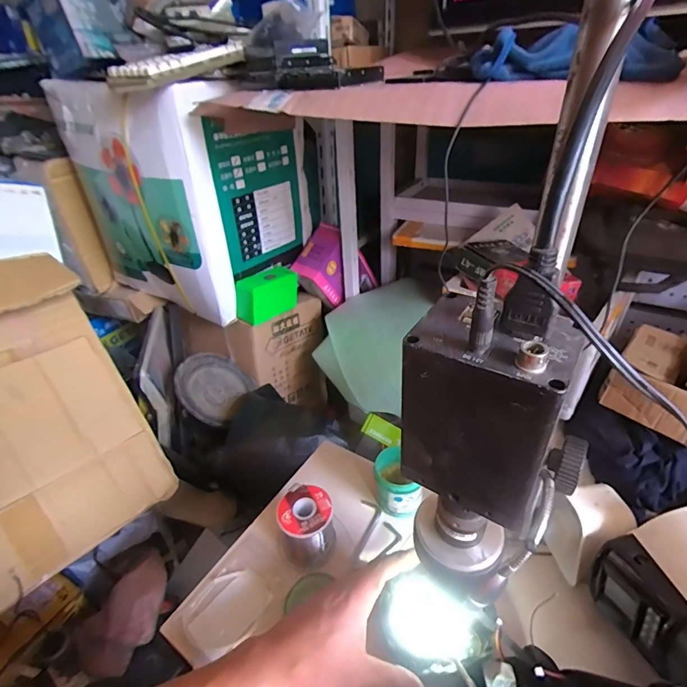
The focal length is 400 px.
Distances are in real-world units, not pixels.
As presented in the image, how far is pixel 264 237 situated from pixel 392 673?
84.1 centimetres

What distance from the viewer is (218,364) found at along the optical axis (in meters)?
1.01

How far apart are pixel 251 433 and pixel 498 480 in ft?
2.40

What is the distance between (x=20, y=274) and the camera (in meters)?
0.68

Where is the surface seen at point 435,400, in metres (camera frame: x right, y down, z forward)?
(0.041, 0.026, 0.180)

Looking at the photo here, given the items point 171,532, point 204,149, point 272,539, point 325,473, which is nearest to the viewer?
point 272,539

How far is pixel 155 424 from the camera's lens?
94.9cm

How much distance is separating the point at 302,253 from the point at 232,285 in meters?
0.22

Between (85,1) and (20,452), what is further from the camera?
(85,1)

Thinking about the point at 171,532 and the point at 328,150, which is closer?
the point at 171,532

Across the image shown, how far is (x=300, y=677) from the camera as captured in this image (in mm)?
320

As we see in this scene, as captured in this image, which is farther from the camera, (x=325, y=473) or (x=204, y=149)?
(x=204, y=149)

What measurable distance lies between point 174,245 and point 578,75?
829mm

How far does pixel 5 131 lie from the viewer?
125.3cm

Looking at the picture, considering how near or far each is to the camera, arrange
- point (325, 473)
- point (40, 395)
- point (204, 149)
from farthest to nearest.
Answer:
point (204, 149), point (40, 395), point (325, 473)

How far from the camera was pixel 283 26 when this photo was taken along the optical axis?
0.62 meters

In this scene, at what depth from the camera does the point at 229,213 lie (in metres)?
0.85

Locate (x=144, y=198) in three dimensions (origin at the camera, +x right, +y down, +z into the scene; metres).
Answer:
(-0.391, -0.284, 0.791)

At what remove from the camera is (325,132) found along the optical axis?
102.3 centimetres

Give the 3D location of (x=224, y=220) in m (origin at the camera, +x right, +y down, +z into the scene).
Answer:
(-0.250, -0.257, 0.844)

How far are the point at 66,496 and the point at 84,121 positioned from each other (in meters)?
0.75

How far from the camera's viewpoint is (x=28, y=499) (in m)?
0.62

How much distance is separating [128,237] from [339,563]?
2.802ft
